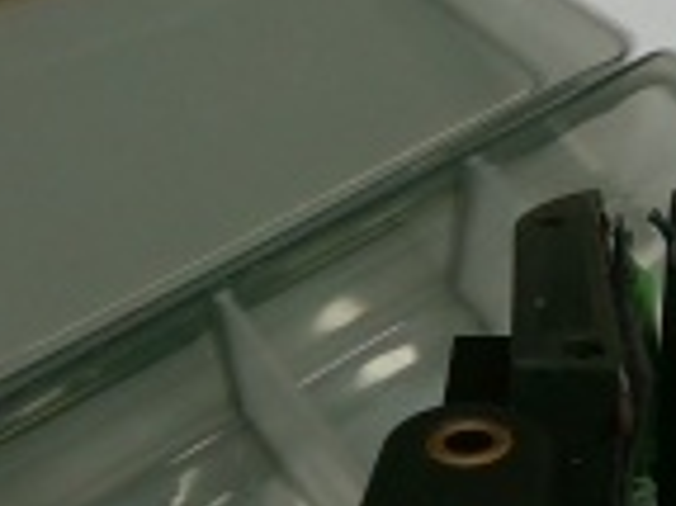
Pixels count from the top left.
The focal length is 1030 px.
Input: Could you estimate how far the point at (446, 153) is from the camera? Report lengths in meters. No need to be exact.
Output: ~0.18 meters
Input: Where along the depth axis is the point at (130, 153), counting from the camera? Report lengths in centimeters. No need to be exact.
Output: ~22 centimeters
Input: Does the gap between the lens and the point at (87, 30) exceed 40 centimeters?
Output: no
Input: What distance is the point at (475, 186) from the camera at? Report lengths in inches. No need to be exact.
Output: ~7 inches
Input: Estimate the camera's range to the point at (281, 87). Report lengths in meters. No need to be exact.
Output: ~0.23 meters
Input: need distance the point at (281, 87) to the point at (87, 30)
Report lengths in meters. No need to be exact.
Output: ~0.05 meters
